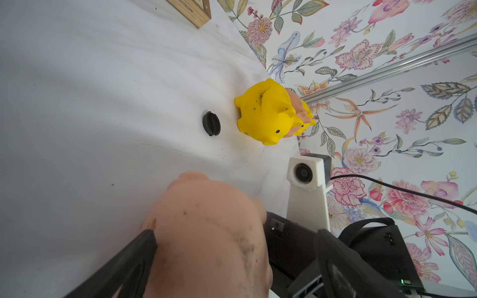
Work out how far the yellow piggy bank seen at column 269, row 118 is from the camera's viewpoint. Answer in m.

~0.288 m

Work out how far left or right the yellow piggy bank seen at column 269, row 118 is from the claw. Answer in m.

0.056 m to the right

